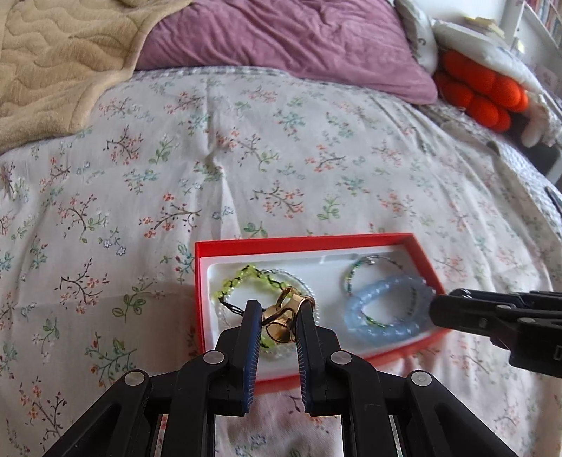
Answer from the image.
**For this image, determine the depth of the spot at 426,332.**
The depth is 15.8 cm.

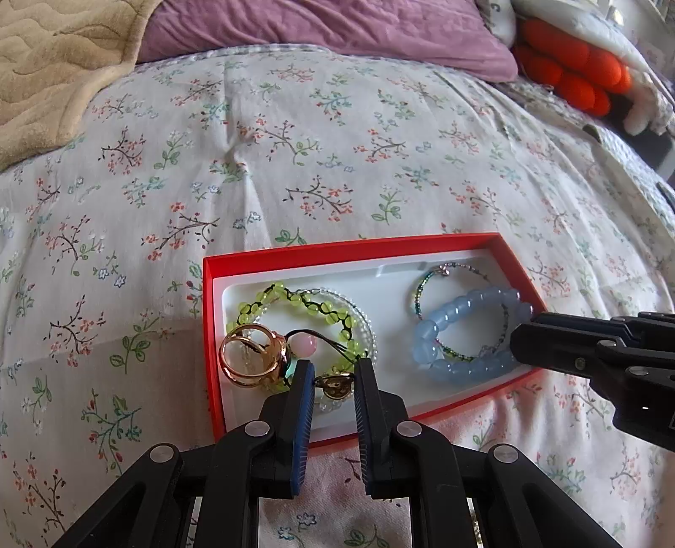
**For this image, determine the depth of the spot at 598,213.**
The depth is 31.5 cm.

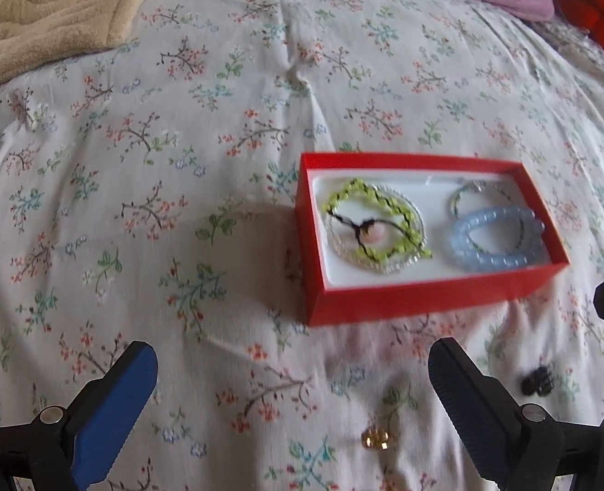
**For this image, determine the depth of the spot at 435,275.**
The depth is 19.1 cm.

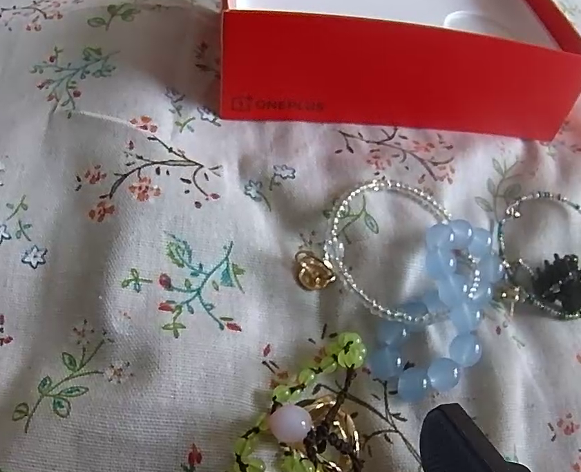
**For this image, determine the depth of the spot at 375,70.**
The depth is 20.6 cm.

